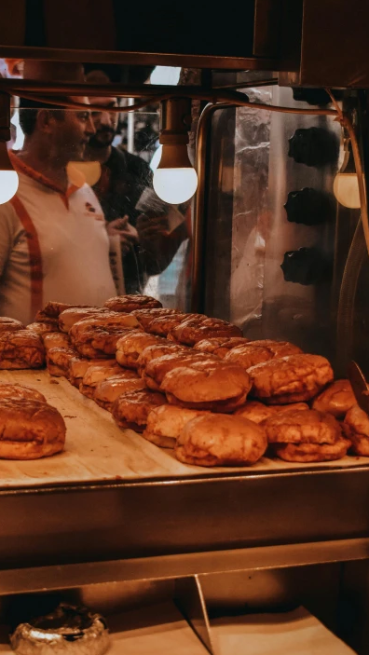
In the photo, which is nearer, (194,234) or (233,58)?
(233,58)

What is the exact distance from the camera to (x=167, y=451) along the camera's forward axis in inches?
95.8

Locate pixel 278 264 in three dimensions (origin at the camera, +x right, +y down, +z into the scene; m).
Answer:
(0.59, -0.40, 5.42)

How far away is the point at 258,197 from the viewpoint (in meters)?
5.53

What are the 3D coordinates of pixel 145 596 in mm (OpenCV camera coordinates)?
(-110, 763, 2464)

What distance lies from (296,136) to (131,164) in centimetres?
114

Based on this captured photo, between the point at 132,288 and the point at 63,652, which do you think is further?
the point at 132,288

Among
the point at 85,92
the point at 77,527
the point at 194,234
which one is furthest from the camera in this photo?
the point at 194,234

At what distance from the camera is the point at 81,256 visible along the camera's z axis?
5.46m

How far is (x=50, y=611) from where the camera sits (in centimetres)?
226

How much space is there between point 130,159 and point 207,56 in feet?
10.1

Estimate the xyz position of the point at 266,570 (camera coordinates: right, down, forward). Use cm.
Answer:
(24, 72, 257)

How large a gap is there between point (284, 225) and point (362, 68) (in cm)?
281

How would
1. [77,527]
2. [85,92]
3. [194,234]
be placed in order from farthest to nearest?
[194,234] → [85,92] → [77,527]

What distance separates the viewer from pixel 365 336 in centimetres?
407

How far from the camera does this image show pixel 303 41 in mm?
2456

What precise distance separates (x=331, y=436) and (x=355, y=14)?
48.1 inches

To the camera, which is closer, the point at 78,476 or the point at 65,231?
the point at 78,476

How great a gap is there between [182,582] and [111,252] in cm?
336

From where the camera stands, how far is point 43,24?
232 centimetres

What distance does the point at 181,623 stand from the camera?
236cm

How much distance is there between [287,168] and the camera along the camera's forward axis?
17.3ft

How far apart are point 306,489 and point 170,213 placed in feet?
11.7
